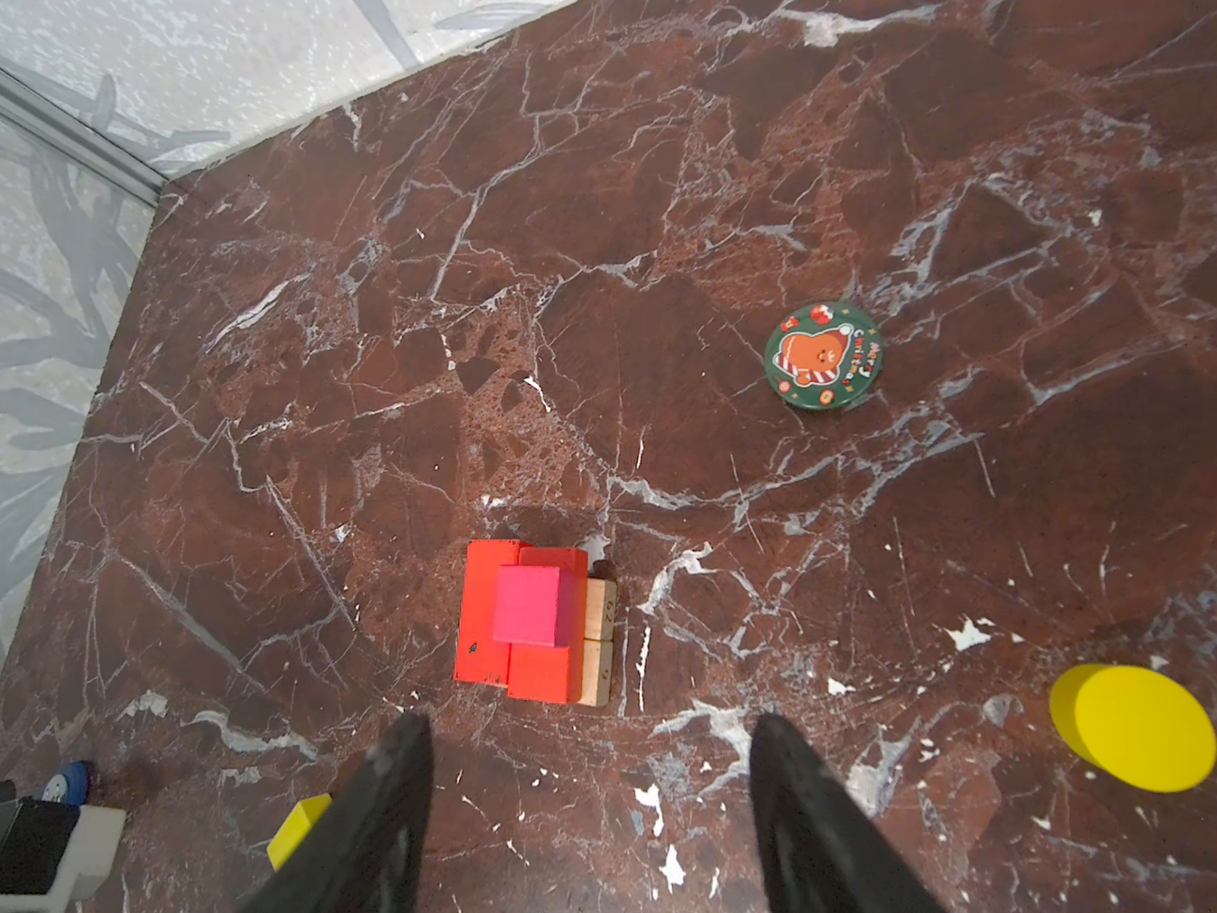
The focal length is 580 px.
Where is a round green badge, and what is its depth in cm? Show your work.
Position in the image: (821, 361)
Edges: (824, 303), (824, 409)
Size in pixels = 409 - 303 = 106 px
Actual size ≈ 4.7 cm
Depth = focal length × actual size / size in pixels = 580 × 4.7 / 106 = 25.7 cm
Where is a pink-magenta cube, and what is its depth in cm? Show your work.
Position in the image: (533, 588)
Edges: (495, 602), (576, 609)
Size in pixels = √((576 - 495)² + (609 - 602)²) = 81 px
Actual size ≈ 3.5 cm
Depth = focal length × actual size / size in pixels = 580 × 3.5 / 81 = 25.1 cm
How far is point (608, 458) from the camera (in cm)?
29.6
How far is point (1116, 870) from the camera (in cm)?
17.8
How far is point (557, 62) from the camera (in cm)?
40.7
